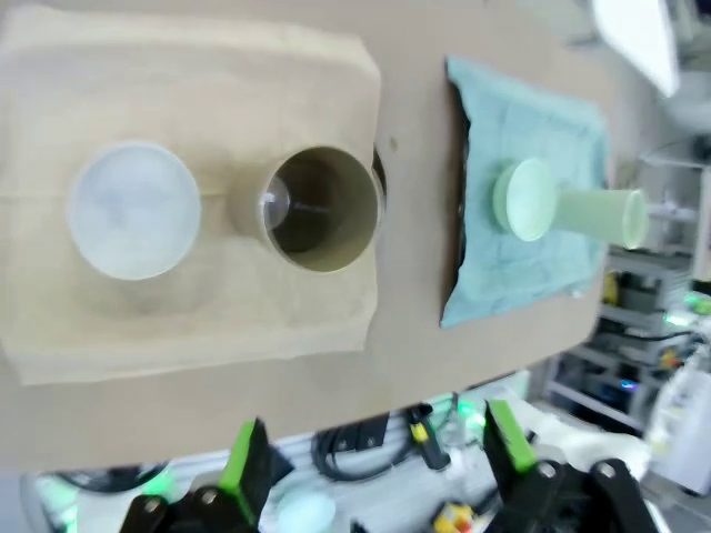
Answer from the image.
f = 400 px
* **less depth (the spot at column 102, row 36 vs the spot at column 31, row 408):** the spot at column 102, row 36
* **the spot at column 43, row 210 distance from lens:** 27.7 centimetres
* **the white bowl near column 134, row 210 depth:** 31.8 centimetres
